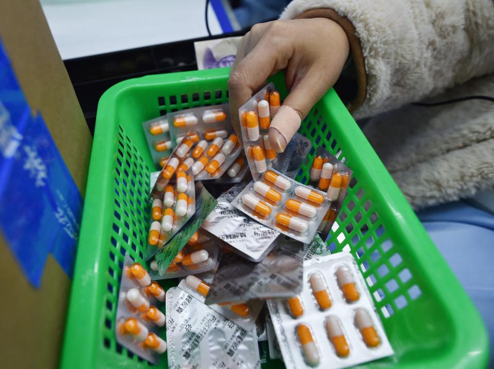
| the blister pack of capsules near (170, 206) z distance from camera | 0.252 m |
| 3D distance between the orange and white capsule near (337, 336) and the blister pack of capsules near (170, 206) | 0.124 m |
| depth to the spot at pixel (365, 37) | 0.236 m |
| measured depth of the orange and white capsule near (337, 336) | 0.188 m |
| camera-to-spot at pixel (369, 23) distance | 0.234 m |
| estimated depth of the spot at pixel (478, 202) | 0.267 m |
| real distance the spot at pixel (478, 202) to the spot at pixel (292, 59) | 0.156 m |
